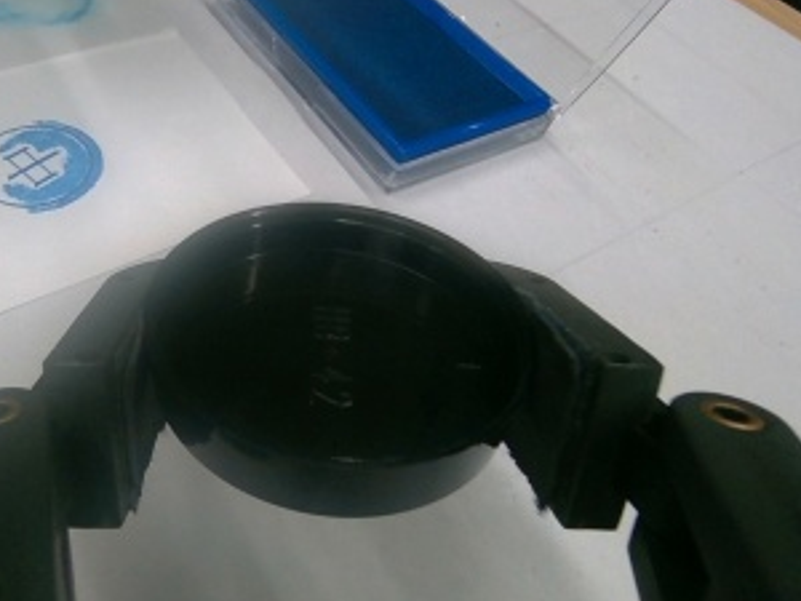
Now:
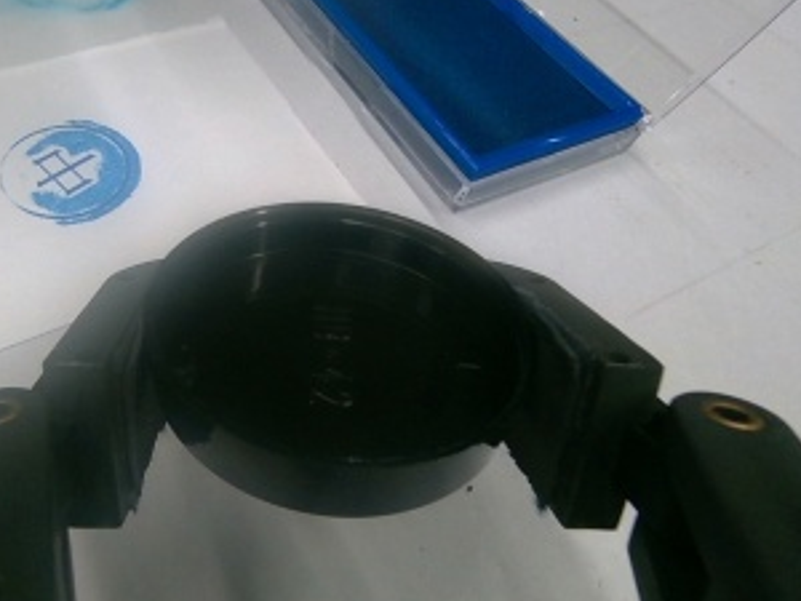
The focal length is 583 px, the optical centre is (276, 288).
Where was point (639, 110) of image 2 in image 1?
[548, 101]
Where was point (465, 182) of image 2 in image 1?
[396, 166]
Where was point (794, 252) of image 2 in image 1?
[686, 220]
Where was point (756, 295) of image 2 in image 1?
[653, 257]
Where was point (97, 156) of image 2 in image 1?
[62, 151]
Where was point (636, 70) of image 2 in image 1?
[551, 68]
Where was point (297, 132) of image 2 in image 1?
[246, 127]
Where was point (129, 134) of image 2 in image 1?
[91, 132]
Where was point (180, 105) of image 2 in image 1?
[138, 106]
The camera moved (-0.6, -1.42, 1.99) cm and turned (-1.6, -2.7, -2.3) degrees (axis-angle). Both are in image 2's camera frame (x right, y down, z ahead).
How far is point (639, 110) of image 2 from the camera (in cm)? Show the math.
Same point in image 1: (548, 101)
Lens distortion: small
Corrected for the turn = (548, 101) rotated by (1.6, 2.7, 2.3) degrees = (593, 90)
Parallax in x = 593 − 639 = -46 px
Pixels from centre = 593 − 276 = 317 px
Depth = (focal length × move right − pixels from centre × move ahead) ÷ parallax = (583 × (-0.6) − 317 × 1.99) ÷ (-46) = (-349.8 − 630.83) ÷ (-46) = -980.63 ÷ (-46) = 21.3 cm
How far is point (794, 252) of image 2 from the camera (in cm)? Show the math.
Same point in image 1: (686, 220)
Lens distortion: small
Corrected for the turn = (686, 220) rotated by (1.6, 2.7, 2.3) degrees = (733, 218)
Parallax in x = 733 − 794 = -61 px
Pixels from centre = 733 − 276 = 457 px
Depth = (focal length × move right − pixels from centre × move ahead) ÷ parallax = (583 × (-0.6) − 457 × 1.99) ÷ (-61) = (-349.8 − 909.43) ÷ (-61) = -1259.23 ÷ (-61) = 20.6 cm
